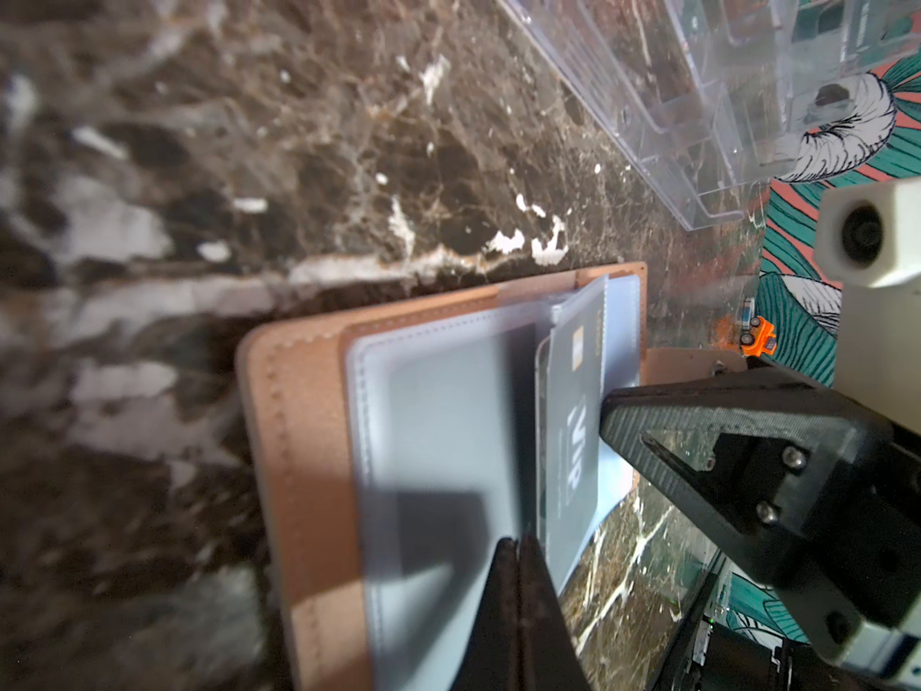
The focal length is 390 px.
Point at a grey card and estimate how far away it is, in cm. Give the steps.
Pixel: (570, 393)
Edges: (560, 579), (572, 294)
Size in the image = √((572 - 560)² + (579 - 294)²) = 285 px
Actual size ≈ 8.7 cm
Distance = focal length · actual size / size in the image = 390 · 8.7 / 285 = 11.9 cm
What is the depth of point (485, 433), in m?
0.094
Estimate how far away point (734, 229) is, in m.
0.375
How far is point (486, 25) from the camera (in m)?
0.093
